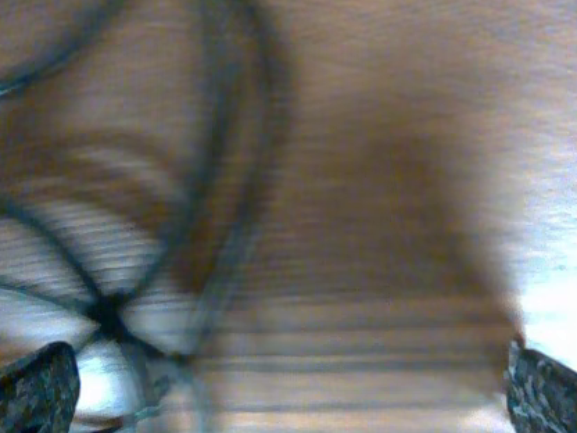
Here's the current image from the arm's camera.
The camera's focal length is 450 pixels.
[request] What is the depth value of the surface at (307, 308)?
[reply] Depth: 0.104 m.
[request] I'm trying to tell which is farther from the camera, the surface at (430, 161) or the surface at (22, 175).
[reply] The surface at (22, 175) sits farther back.
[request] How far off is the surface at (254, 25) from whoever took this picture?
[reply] Close to 0.091 m.
